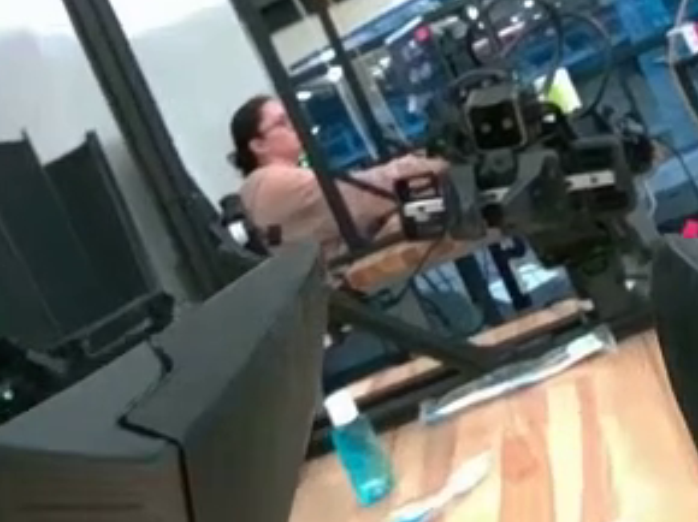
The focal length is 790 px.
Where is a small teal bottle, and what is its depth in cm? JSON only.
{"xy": [362, 453], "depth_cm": 65.2}
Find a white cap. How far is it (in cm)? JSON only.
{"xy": [340, 402], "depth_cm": 65.8}
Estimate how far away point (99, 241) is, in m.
3.490
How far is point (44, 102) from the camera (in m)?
3.603
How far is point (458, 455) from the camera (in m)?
0.668
